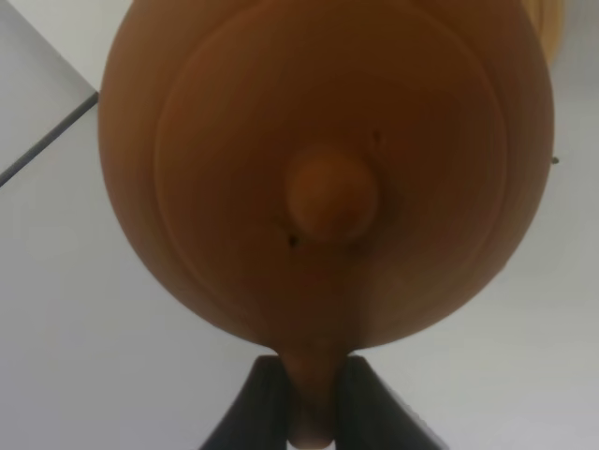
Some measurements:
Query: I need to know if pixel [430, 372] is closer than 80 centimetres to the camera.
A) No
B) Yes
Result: B
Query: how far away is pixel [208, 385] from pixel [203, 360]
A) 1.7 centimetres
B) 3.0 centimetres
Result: A
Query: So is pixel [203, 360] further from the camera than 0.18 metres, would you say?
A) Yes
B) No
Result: A
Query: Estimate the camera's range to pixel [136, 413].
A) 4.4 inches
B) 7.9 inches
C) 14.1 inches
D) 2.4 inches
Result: C
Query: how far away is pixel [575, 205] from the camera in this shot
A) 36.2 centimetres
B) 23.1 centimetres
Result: B
